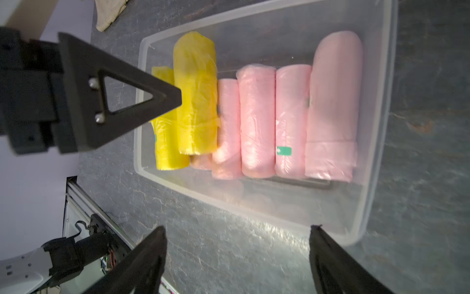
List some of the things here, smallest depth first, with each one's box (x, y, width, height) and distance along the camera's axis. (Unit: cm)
- pink plastic bag roll: [305, 31, 58, 151], 15.9 cm
- pink plastic bag roll: [275, 64, 37, 115], 19.3 cm
- pink plastic bag roll: [236, 64, 40, 114], 20.5 cm
- pink plastic bag roll: [212, 79, 31, 101], 23.0 cm
- pink plastic bag roll: [190, 153, 22, 17], 25.1 cm

